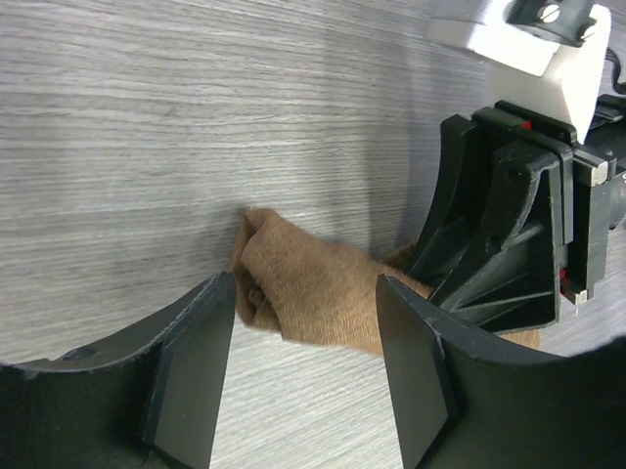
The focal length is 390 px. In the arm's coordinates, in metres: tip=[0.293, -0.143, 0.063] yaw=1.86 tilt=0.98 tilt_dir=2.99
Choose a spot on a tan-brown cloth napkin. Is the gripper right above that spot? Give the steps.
Tan-brown cloth napkin: pixel (305, 287)
Spot straight below the gripper: (268, 274)
Gap right in the picture ≈ 0.016 m
Gap up in the picture ≈ -0.007 m
Picture right, in the arm's axes = (cos(yaw), sin(yaw)) = (cos(1.86), sin(1.86)) = (-0.285, 0.958)
Picture up, in the arm's axes = (-sin(yaw), cos(yaw)) = (-0.958, -0.285)
Move = gap right * picture right + gap up * picture up = 0.016 * (-0.285, 0.958) + (-0.007) * (-0.958, -0.285) = (0.002, 0.017) m
New position = tip + move = (0.293, -0.143) + (0.002, 0.017) = (0.295, -0.126) m
Distance to move = sqrt(0.002^2 + 0.017^2) = 0.017 m
Lined up (within 0.02 m)? 0.017 < 0.02, so yes
